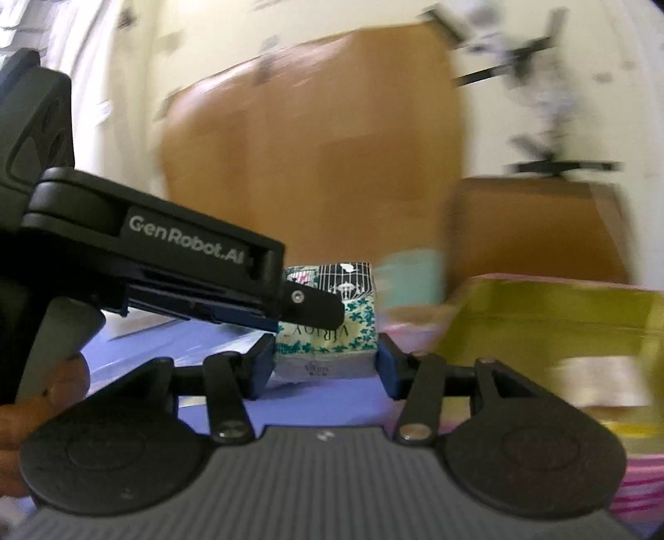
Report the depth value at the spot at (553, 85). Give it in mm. about 331 mm
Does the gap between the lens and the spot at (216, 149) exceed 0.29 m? yes
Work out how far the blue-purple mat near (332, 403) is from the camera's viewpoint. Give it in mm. about 266 mm
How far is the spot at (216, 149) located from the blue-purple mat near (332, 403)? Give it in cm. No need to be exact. about 62 cm
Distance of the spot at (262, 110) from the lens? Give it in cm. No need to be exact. about 59 cm
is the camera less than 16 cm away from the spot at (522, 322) no
